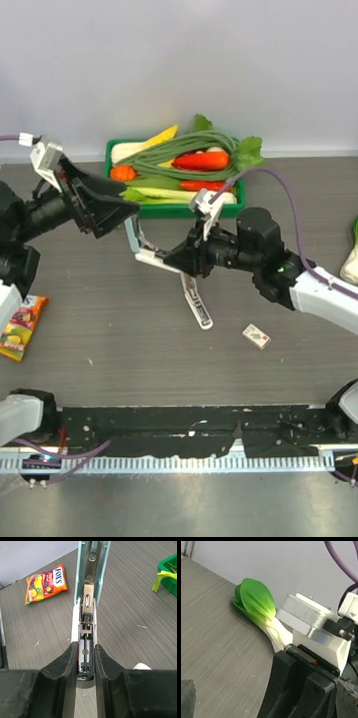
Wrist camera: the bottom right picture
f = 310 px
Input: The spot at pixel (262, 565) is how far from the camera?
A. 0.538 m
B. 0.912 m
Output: B
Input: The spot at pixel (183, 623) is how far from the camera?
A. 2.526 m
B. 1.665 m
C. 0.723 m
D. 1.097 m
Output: C
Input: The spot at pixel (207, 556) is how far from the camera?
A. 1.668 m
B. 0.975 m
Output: B
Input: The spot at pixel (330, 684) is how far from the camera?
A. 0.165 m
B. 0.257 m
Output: B
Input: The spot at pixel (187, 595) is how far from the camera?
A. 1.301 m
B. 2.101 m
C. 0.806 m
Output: C
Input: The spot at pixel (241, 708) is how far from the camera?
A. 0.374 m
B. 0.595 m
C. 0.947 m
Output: B
